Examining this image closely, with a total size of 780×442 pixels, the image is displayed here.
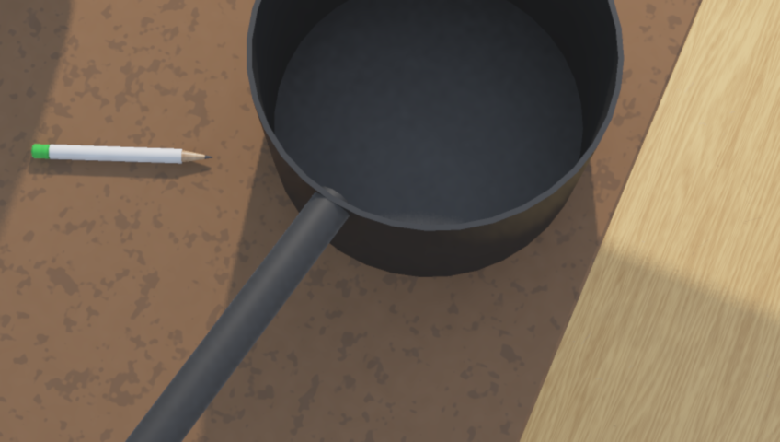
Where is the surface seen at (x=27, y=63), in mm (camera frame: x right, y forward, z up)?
(-225, 829, 97)

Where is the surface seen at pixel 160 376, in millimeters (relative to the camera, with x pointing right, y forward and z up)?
(-133, 776, -90)

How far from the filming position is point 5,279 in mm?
792

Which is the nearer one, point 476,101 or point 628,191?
point 476,101

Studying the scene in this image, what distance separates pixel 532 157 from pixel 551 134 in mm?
19

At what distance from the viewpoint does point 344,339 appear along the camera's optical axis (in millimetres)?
782

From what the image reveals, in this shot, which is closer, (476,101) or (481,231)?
(481,231)

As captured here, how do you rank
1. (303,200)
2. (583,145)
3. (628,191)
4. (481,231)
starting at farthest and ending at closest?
(628,191), (583,145), (303,200), (481,231)

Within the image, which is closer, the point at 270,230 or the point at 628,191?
the point at 270,230

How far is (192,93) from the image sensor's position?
824mm

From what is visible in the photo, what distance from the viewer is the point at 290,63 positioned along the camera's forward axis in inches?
32.48

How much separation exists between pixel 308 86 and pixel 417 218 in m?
0.11

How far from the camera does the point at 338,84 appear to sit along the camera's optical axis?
32.33 inches

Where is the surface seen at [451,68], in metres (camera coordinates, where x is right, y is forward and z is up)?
(0.038, 0.824, 0.094)

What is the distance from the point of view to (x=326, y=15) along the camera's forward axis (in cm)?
83.4

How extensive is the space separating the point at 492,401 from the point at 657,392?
0.79 meters

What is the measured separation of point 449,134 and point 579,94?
8.4cm

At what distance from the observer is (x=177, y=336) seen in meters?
0.78

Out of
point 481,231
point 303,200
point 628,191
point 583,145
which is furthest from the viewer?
point 628,191

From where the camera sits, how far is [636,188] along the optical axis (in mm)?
1579

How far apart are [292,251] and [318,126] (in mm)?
160

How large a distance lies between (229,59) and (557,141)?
209 mm

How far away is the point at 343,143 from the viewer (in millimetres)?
811
